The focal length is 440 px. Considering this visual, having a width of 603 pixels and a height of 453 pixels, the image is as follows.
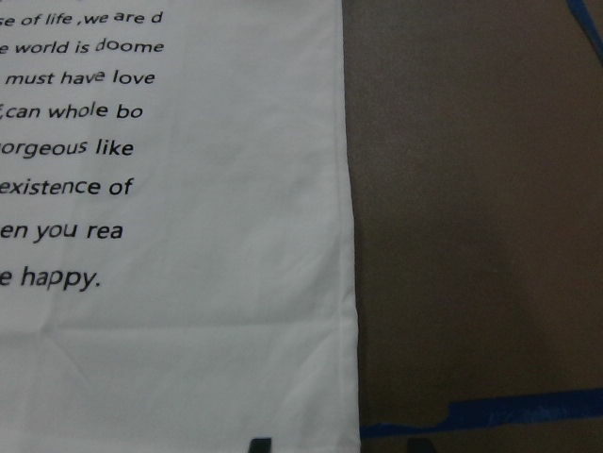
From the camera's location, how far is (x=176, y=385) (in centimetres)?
17.3

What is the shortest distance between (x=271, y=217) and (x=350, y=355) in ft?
0.229

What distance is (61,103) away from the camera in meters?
0.229

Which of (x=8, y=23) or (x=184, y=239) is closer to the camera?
(x=184, y=239)

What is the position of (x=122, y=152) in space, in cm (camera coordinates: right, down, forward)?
(-9.0, -3.6, 21.6)

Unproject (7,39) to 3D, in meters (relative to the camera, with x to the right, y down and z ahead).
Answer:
(-0.169, -0.107, 0.248)

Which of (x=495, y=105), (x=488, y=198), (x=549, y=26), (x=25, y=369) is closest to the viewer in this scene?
(x=25, y=369)

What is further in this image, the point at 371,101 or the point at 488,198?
the point at 371,101

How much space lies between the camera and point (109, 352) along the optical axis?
179 mm

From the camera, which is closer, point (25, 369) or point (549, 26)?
point (25, 369)

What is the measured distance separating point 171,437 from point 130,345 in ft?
0.132

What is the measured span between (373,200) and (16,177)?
0.567 ft

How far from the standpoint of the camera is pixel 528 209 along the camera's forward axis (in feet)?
0.657

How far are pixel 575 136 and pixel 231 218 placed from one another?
0.174 meters

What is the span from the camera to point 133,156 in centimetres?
21.5

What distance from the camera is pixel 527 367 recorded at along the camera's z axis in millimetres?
173

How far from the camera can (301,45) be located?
24.2cm

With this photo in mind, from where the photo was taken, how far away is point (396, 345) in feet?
0.582

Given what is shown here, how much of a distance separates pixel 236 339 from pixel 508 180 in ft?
0.474

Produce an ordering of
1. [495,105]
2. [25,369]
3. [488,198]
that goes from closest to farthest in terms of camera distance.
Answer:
[25,369]
[488,198]
[495,105]

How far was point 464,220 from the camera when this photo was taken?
0.199m

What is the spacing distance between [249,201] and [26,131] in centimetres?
12.3

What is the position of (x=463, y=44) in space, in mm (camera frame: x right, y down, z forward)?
(89, -100, 242)
